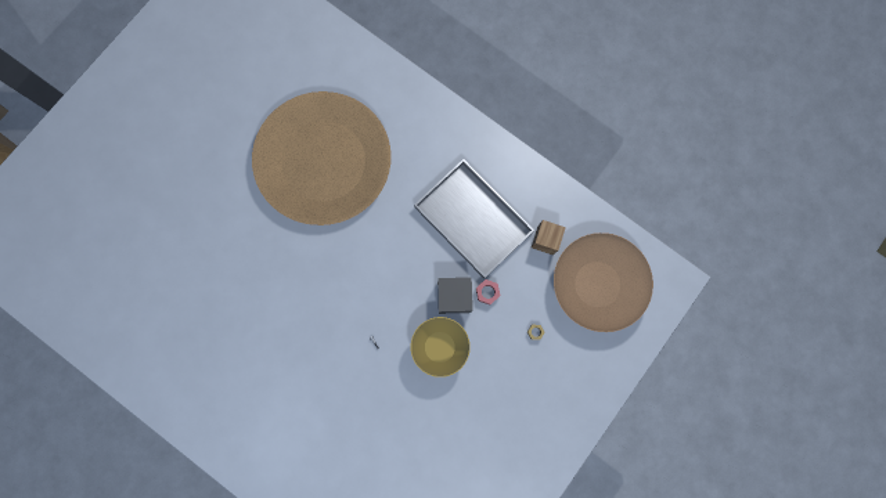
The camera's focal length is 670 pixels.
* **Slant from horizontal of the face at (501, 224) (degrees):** 0
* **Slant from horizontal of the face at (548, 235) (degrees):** 0
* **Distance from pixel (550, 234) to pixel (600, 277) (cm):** 12.7
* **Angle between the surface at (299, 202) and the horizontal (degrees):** 25
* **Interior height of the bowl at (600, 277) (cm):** 3.9
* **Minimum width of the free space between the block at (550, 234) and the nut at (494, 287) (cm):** 9.1
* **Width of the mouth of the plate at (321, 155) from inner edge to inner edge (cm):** 23.9
